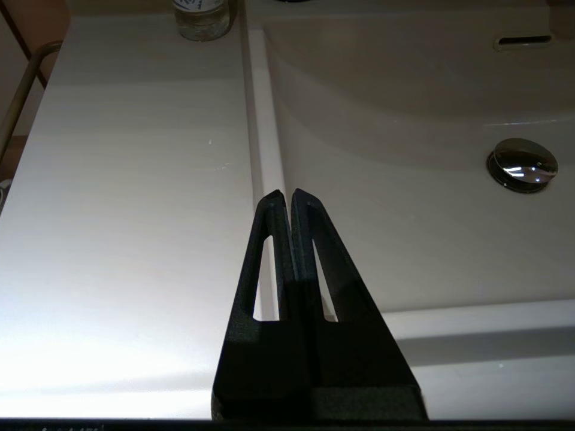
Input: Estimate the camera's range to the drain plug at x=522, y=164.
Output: approx. 18.6 in
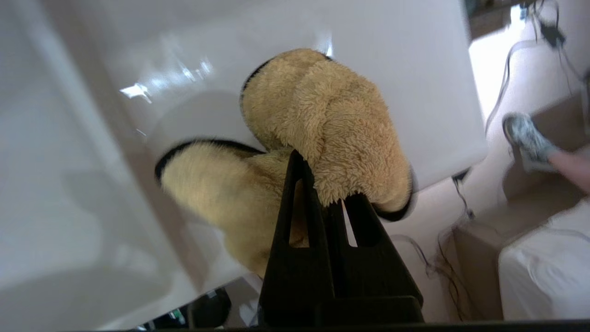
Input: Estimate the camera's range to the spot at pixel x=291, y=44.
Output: approx. 11.5 in
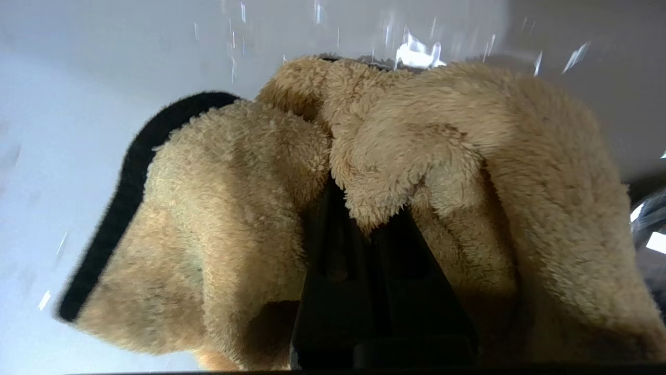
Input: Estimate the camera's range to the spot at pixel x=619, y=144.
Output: approx. 4.4 in
